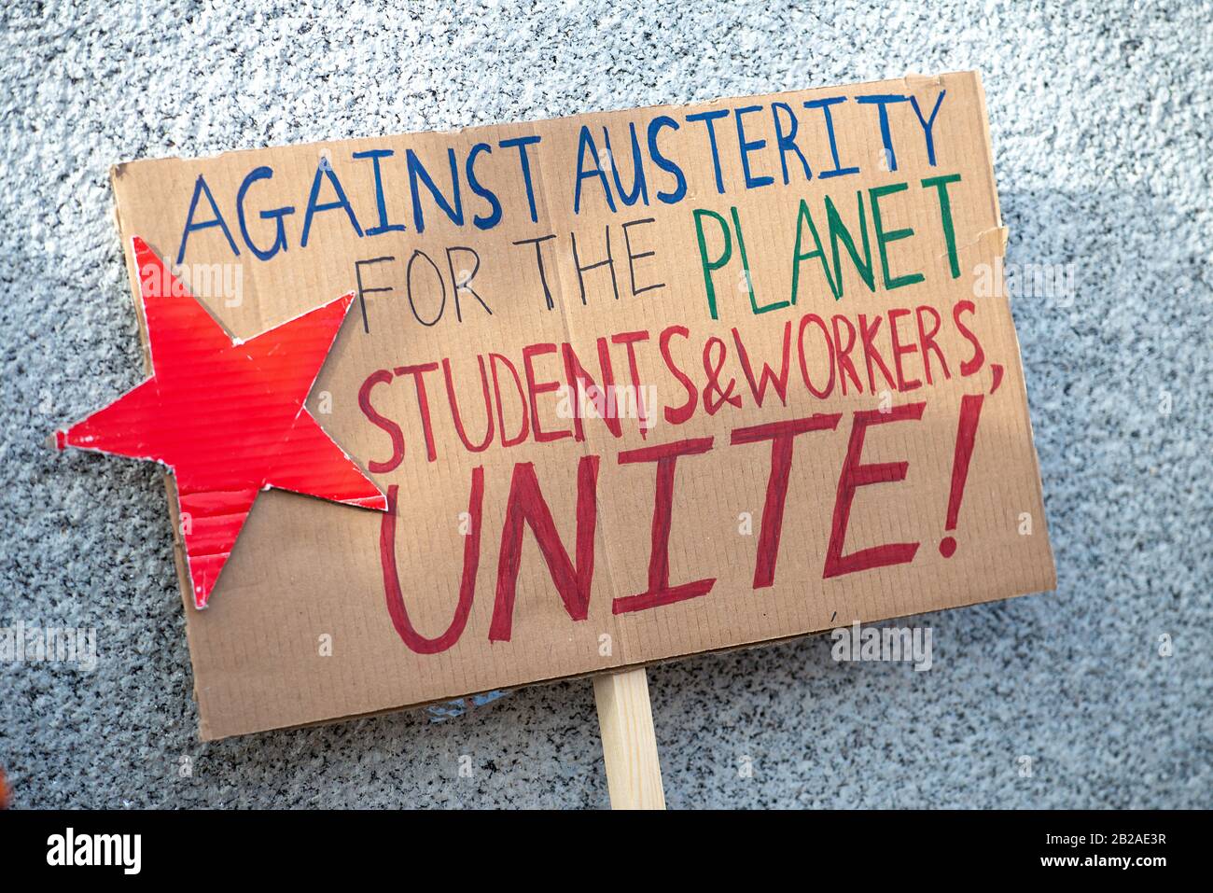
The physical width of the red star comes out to 218 mm.
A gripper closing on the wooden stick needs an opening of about 39 mm.
